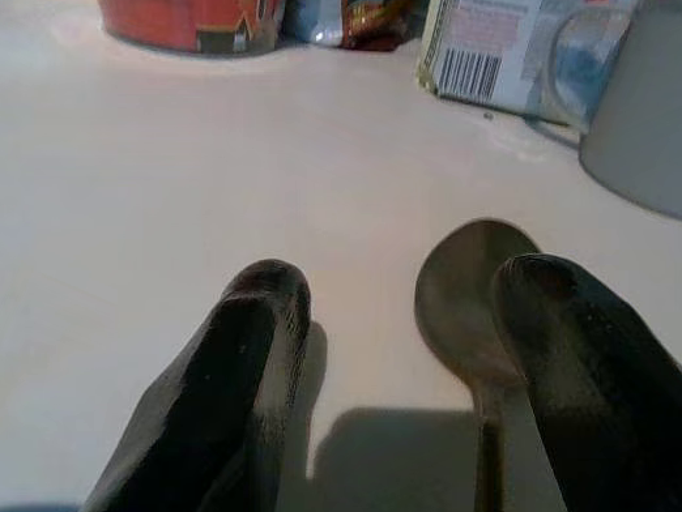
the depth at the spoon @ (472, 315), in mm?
Depth: 138mm.
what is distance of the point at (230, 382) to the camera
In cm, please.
Estimated at 6.8cm.
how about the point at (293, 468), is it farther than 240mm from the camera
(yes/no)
No.
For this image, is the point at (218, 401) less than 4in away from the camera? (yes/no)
Yes.
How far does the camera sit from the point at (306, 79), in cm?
The point at (306, 79) sits about 29.7cm away.
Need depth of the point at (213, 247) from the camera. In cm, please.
That's 15.7cm.
